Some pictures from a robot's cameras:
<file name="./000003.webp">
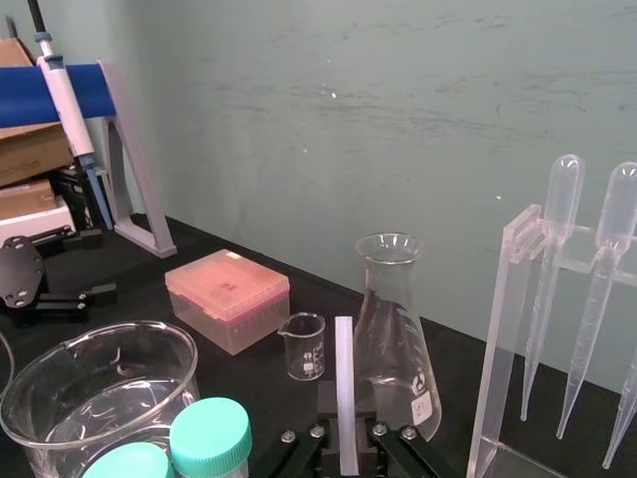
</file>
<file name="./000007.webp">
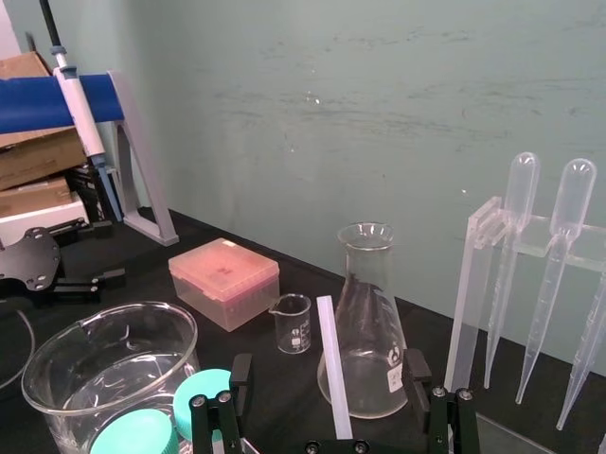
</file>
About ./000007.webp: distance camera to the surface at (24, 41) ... 200.8 cm
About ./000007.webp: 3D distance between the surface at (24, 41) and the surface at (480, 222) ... 264.3 cm
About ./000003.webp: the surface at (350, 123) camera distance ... 77.3 cm
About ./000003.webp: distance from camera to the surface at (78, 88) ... 54.7 cm
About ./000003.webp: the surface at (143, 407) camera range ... 25.9 cm
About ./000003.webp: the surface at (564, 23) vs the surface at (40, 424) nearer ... the surface at (40, 424)
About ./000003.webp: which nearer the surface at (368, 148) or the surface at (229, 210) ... the surface at (368, 148)
